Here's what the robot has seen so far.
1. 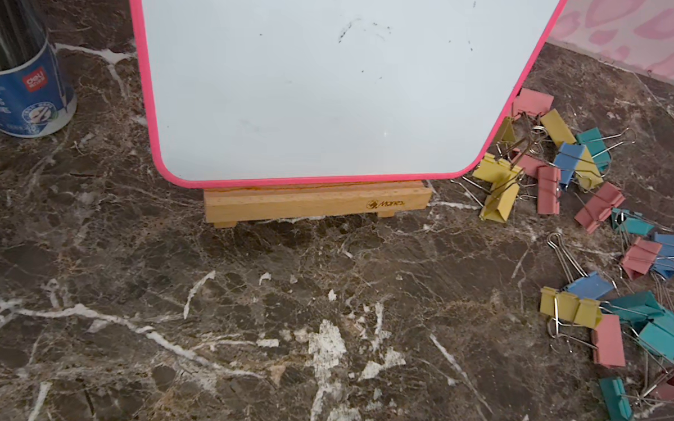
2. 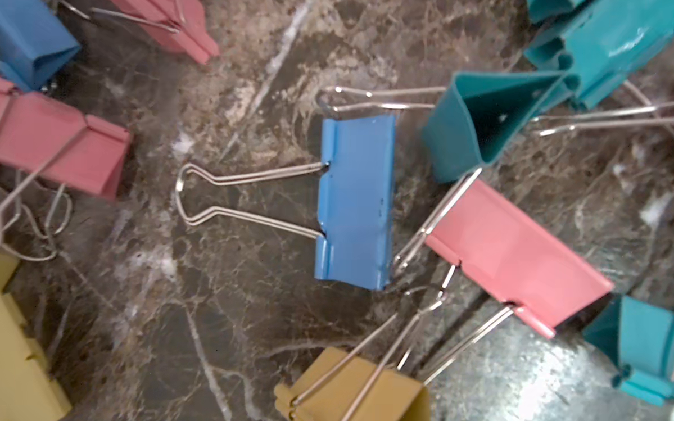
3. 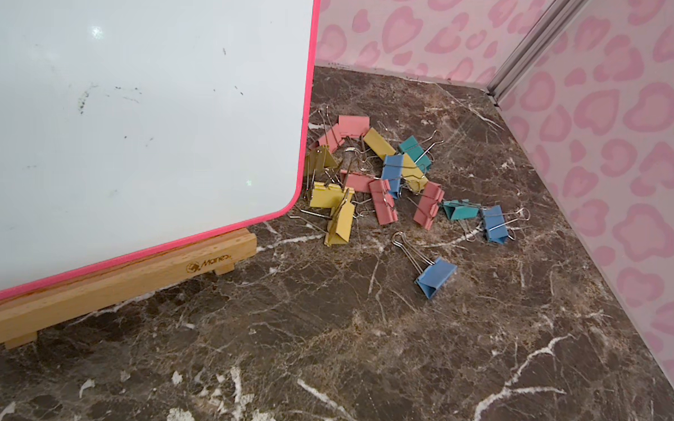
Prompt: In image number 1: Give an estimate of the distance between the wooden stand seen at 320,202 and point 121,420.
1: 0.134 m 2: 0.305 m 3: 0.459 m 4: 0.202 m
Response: 4: 0.202 m

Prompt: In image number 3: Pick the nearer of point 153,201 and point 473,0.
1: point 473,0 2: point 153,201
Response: 2: point 153,201

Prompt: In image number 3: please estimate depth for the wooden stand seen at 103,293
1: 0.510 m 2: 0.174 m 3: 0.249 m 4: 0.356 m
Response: 3: 0.249 m

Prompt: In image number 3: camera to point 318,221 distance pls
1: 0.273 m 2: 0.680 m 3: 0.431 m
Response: 3: 0.431 m

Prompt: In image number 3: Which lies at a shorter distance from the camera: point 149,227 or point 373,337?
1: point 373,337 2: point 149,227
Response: 2: point 149,227

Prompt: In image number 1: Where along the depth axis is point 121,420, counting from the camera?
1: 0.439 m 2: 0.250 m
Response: 2: 0.250 m

